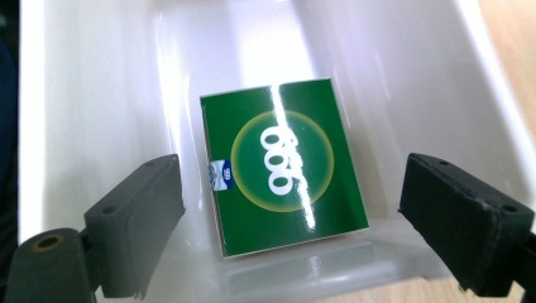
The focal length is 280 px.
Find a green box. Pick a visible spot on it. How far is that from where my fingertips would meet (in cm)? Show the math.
Where the fingertips would meet: at (289, 167), depth ~ 11.2 cm
Green box: at (287, 196), depth ~ 14.1 cm
Ahead = object depth - fingertip depth = 14.1 - 11.2 = 2.9 cm
Right of the fingertips ~ 0.1 cm
Down from the fingertips ~ 1.7 cm
Total distance = sqrt(ahead**2 + right**2 + down**2) = sqrt(2.9**2 + 0.1**2 + 1.7**2) = 3.4 cm
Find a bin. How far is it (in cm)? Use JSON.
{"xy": [123, 58], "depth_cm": 17.9}
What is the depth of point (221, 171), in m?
0.14
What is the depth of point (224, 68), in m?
0.24
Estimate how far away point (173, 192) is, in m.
0.09
